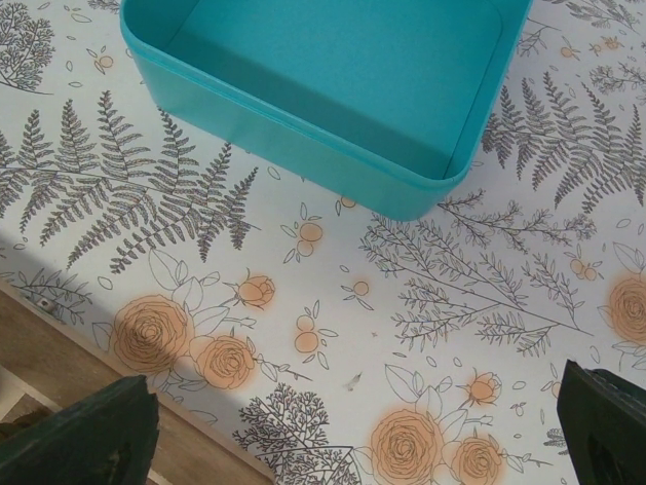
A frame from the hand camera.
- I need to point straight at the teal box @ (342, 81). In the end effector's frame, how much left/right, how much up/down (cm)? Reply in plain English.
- To line the gripper up with the teal box @ (342, 81) in its own frame, it should move 1.8 cm left and 4.4 cm up.
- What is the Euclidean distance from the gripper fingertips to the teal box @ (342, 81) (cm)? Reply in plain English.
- Measured from the fingertips, the teal box @ (342, 81) is 22.7 cm away.
